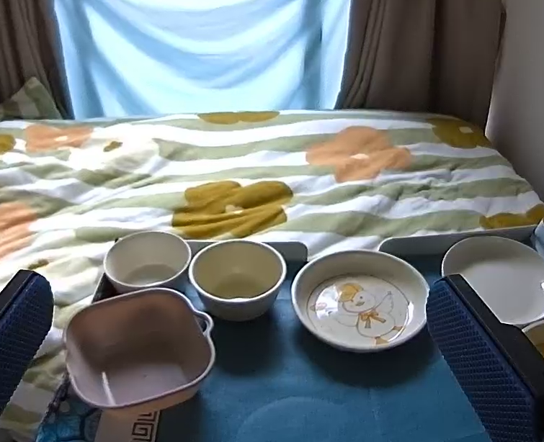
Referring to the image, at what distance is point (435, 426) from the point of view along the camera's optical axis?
39.7cm

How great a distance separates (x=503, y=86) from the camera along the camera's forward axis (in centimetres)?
133.7

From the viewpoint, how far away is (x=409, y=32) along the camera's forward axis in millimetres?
1364

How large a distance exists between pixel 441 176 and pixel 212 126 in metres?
0.683

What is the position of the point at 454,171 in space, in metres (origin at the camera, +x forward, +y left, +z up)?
(1.130, -0.498, 0.121)

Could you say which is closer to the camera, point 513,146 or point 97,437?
point 97,437

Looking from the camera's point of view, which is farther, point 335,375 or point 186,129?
point 186,129

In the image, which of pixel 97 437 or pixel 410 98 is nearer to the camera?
pixel 97 437

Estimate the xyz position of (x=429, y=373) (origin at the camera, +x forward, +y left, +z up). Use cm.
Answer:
(45.5, -17.6, -17.5)

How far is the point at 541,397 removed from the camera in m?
0.064

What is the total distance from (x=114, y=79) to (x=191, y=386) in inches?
58.44

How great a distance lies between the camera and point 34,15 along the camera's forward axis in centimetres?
134.4

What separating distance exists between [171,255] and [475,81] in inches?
51.63

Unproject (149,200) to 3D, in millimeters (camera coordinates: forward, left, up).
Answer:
(1017, 288, 45)

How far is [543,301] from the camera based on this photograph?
503mm

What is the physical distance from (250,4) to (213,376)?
54.45 inches

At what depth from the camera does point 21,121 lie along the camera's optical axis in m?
1.343

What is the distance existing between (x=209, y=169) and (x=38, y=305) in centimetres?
106.7

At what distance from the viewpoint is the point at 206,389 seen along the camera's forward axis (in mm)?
440

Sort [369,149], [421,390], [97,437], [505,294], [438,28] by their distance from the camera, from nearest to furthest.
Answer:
[97,437], [421,390], [505,294], [369,149], [438,28]

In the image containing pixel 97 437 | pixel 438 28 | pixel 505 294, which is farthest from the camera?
pixel 438 28

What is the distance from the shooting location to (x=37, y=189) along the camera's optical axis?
39.81 inches

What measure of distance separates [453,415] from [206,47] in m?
1.475
